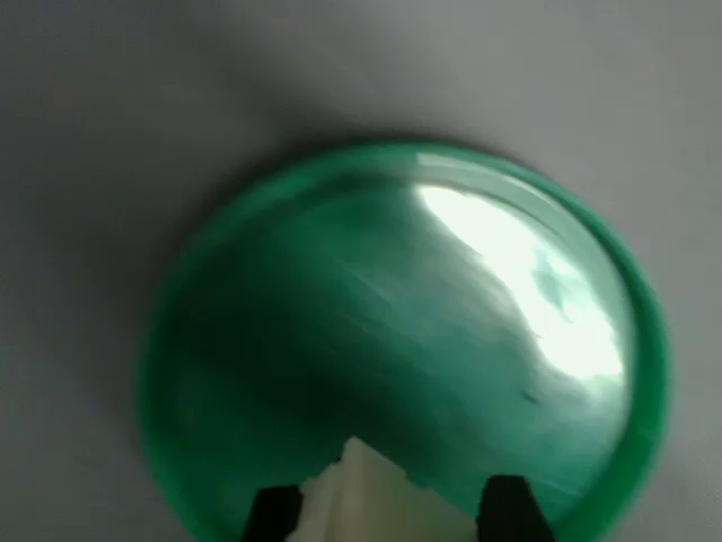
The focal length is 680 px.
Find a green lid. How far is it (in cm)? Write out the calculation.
Position in the image: (407, 340)
Edge pixels: (148, 342), (665, 342)
Size in pixels = 665 - 148 = 517 px
Real size ≈ 9.2 cm
Distance = focal length × real size / size in pixels = 680 × 9.2 / 517 = 12.1 cm
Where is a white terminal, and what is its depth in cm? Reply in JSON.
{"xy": [357, 497], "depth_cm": 9.4}
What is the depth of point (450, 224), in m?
0.116
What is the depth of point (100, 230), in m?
0.115
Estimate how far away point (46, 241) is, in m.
0.115
